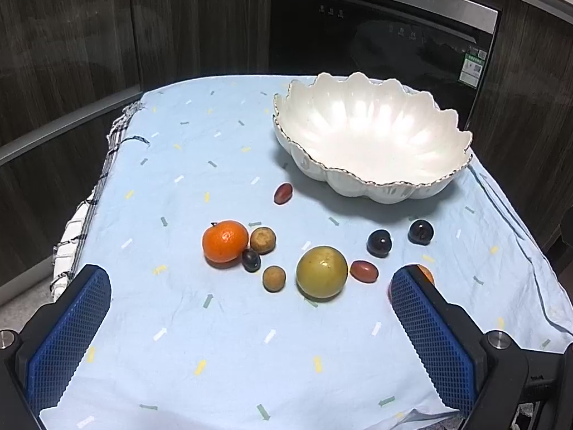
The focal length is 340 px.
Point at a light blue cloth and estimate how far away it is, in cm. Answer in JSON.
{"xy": [233, 349], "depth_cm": 25.6}
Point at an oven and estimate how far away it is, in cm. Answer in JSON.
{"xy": [378, 42], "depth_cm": 69.3}
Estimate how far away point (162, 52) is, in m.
0.757
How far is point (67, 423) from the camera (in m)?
0.186
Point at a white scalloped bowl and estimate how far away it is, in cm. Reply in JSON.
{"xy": [372, 137], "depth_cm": 50.1}
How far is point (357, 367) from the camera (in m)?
0.239
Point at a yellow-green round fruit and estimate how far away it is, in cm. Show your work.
Pixel: (322, 272)
Opposite edges: (314, 301), (328, 245)
Span in the image = √((328 − 314)² + (301 − 245)²) = 58 px
Real span ≈ 5.2 cm
Distance = focal length × real span / span in the image = 340 × 5.2 / 58 = 30.5 cm
